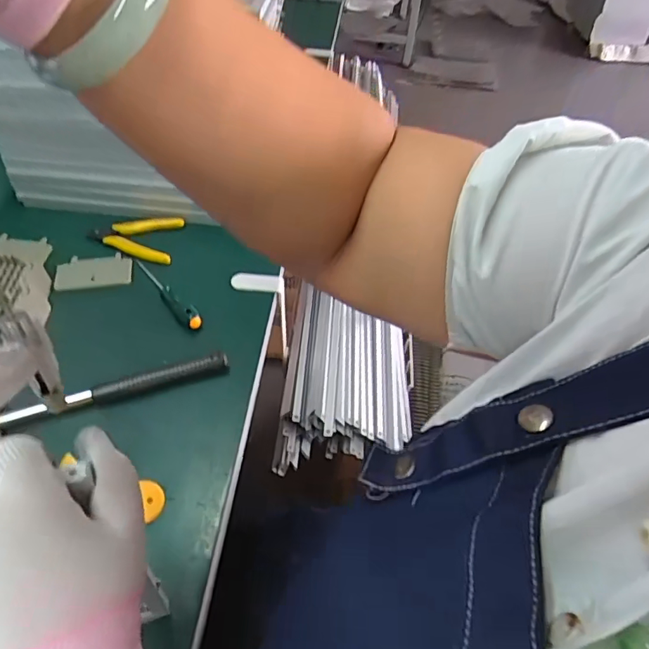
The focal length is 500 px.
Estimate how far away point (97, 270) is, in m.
0.592
